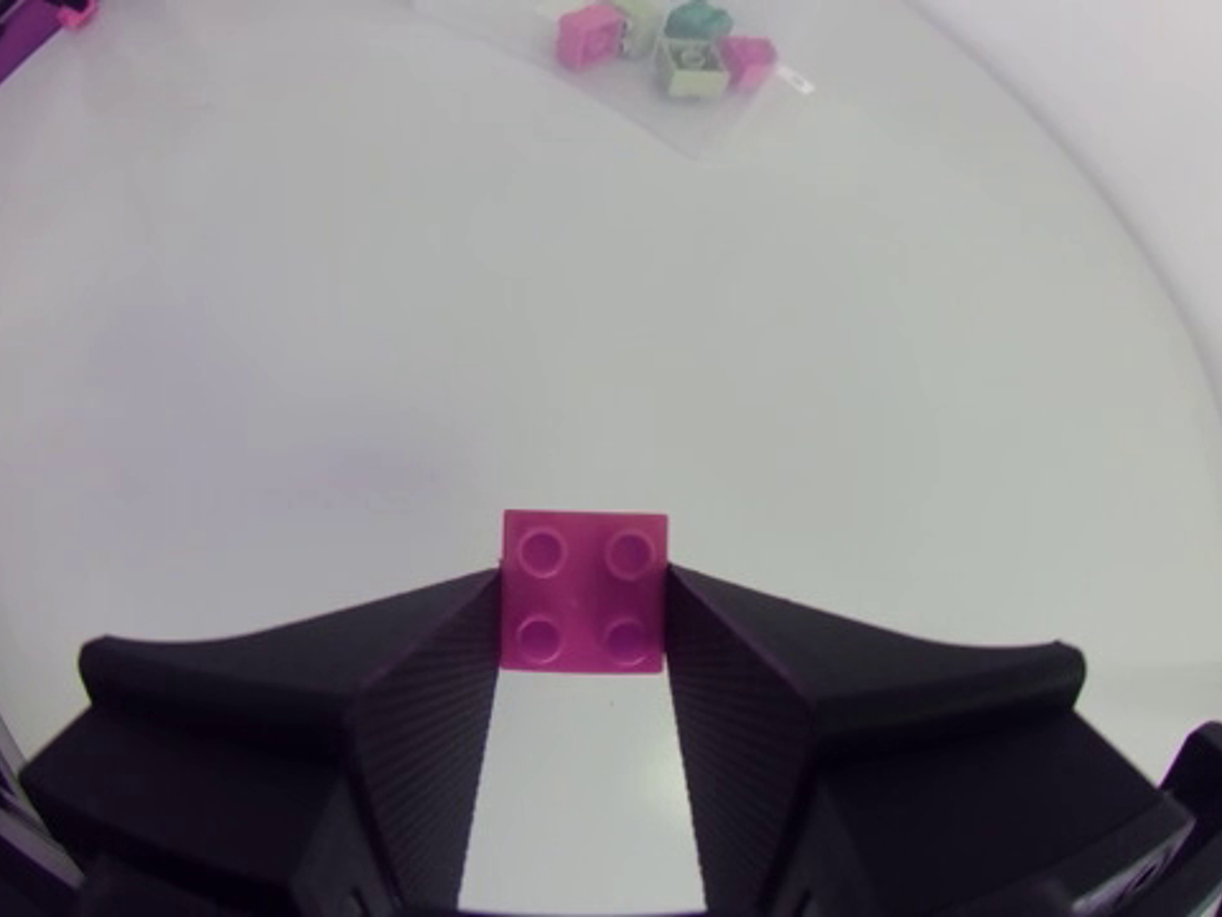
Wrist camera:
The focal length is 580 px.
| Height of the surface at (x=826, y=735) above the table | 18.3 cm |
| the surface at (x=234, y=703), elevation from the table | 17.9 cm |
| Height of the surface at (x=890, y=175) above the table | 0.0 cm |
